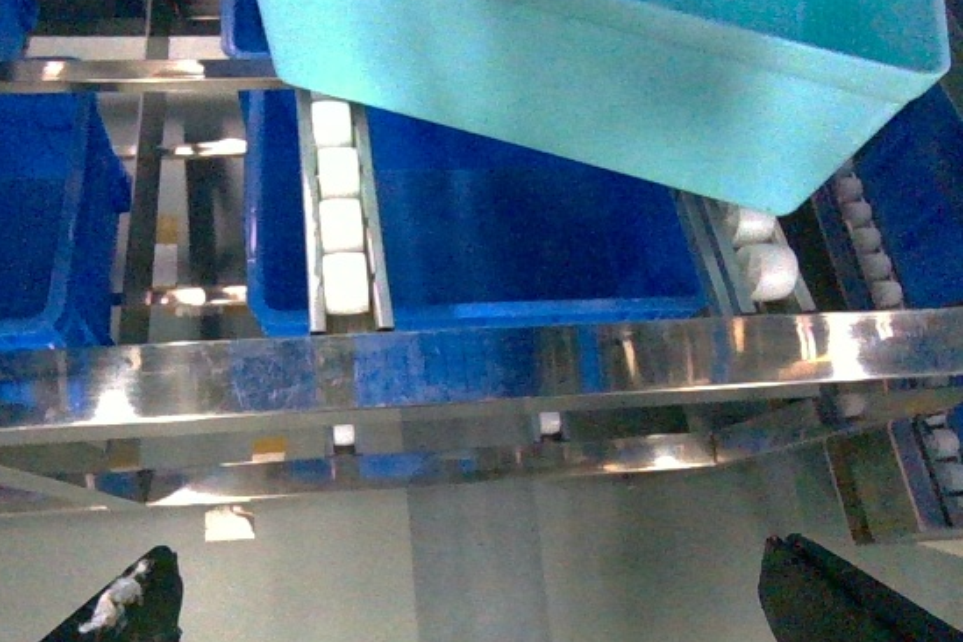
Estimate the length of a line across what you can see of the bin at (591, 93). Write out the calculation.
Physical size ≈ 29.2 cm
Endpoints: (323, 93), (921, 93)
Apparent size = 921 - 323 = 598 px
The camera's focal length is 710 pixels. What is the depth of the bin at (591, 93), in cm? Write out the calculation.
Distance from the camera = focal length * physical size / apparent size = 710 * 29.2 / 598 = 34.7 cm
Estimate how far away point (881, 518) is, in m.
0.763
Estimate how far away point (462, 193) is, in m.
0.849
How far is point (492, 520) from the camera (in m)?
1.016
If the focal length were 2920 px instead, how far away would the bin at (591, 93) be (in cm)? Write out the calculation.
Distance from the camera = focal length * physical size / apparent size = 2920 * 29.2 / 598 = 142.6 cm
